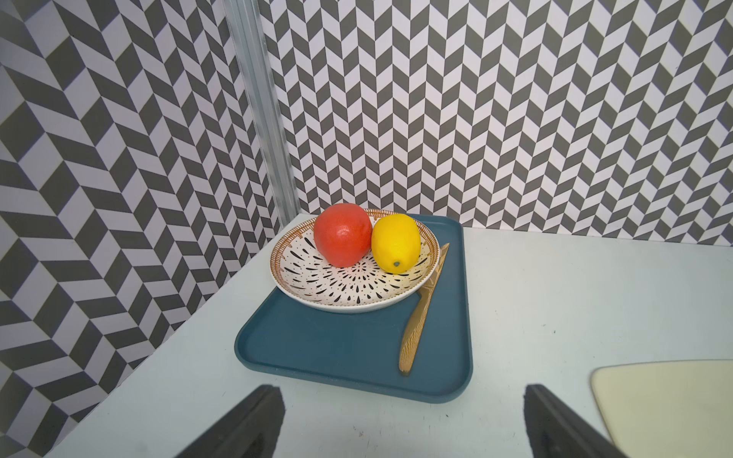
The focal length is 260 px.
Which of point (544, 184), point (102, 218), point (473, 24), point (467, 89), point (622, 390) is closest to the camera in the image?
point (622, 390)

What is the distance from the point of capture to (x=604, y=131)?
381 mm

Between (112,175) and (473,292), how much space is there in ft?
1.317

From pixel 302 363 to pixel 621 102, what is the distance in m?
0.516

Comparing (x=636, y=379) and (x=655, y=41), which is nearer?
(x=636, y=379)

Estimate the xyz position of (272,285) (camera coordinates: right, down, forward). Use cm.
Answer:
(-13.8, 5.9, 33.2)

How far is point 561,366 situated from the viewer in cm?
23.4

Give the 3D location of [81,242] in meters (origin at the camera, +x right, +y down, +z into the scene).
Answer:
(-0.268, 0.004, 0.231)

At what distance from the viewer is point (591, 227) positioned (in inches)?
17.72

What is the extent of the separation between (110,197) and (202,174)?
0.103m

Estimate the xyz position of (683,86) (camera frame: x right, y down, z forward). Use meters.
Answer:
(0.405, -0.190, 0.340)

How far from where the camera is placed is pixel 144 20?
26.2 cm

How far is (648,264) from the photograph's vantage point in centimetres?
38.2

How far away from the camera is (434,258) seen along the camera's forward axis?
30.3cm

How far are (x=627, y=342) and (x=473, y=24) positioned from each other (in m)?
0.391

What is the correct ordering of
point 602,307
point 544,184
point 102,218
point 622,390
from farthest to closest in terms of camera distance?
point 544,184 > point 602,307 > point 102,218 > point 622,390

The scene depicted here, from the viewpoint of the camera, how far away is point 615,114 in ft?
1.207

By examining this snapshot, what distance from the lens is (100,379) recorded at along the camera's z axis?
0.819 feet

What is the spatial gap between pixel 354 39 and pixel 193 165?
27.3 cm

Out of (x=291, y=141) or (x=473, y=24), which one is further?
(x=291, y=141)

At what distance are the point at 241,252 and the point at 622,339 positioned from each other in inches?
19.67

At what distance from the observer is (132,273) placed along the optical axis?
10.60 inches

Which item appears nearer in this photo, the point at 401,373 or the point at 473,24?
the point at 401,373
